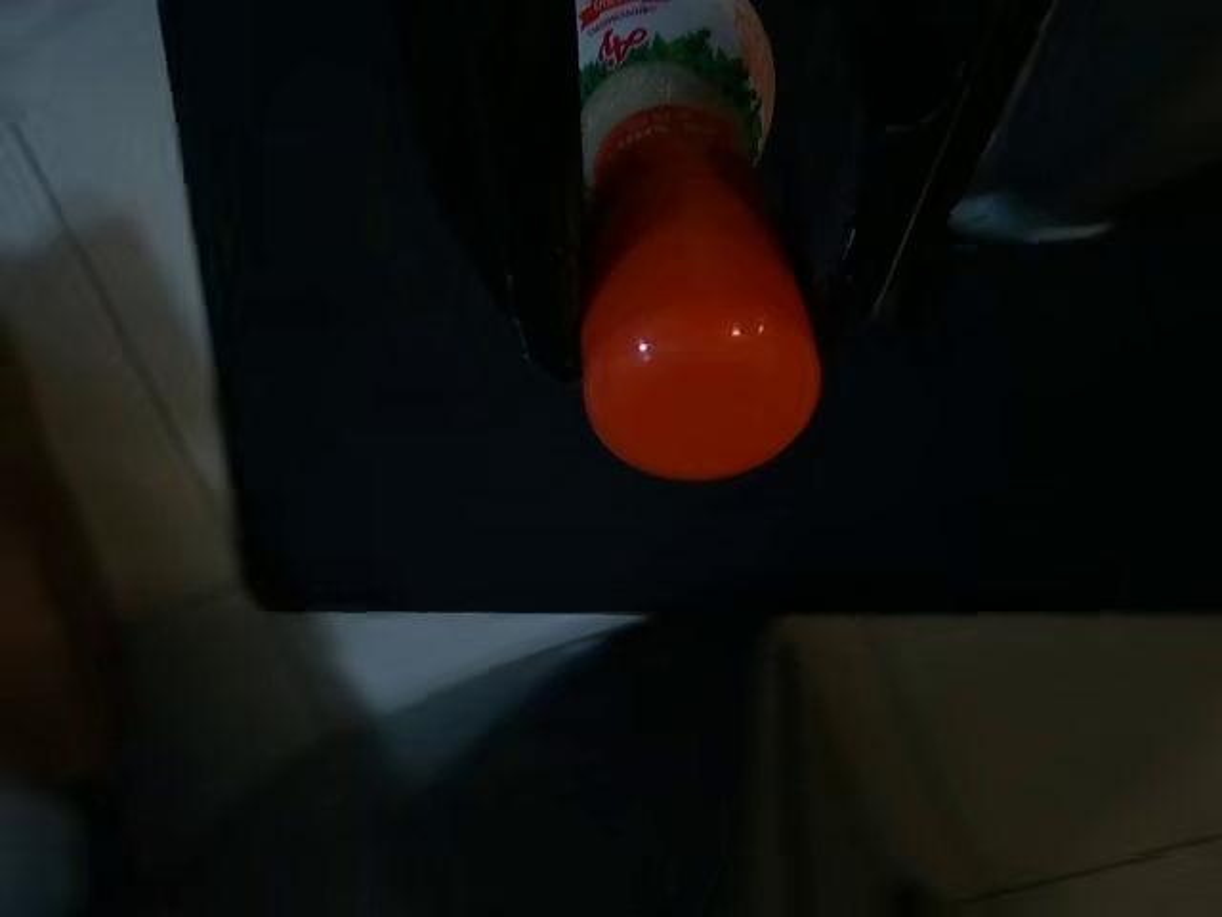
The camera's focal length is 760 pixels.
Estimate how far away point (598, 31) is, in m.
0.12
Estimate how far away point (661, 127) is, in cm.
9.8
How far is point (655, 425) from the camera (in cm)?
7.6
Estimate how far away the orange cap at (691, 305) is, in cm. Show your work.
Physical size ≈ 2.2 cm
Edge pixels: (590, 305), (802, 305)
Apparent size = 802 − 590 = 212 px
Distance from the camera = focal length × physical size / apparent size = 760 × 2.2 / 212 = 7.9 cm
